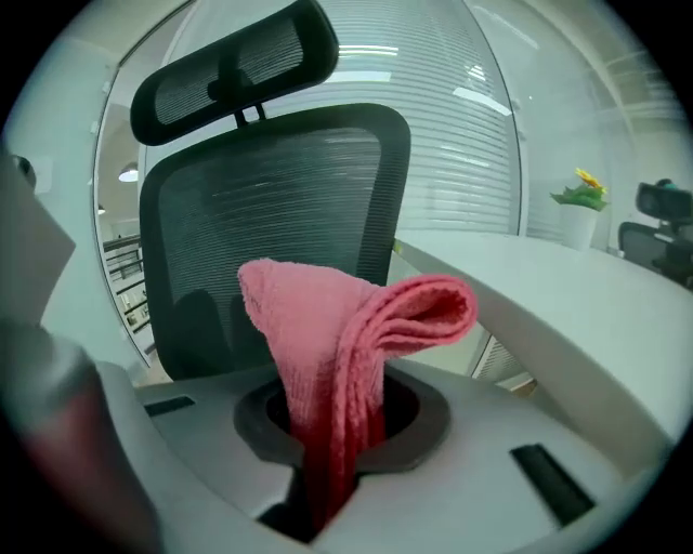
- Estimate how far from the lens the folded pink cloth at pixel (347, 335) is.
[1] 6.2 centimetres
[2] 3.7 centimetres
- [1]
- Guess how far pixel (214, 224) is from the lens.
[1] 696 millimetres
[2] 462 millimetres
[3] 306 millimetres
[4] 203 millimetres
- [4]
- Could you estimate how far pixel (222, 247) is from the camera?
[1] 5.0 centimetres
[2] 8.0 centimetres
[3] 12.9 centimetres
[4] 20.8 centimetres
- [4]
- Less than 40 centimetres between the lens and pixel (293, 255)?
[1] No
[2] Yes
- [2]
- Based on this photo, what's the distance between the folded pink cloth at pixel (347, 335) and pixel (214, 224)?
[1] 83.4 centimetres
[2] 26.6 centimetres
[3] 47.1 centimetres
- [2]
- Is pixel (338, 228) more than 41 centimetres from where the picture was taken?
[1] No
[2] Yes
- [1]
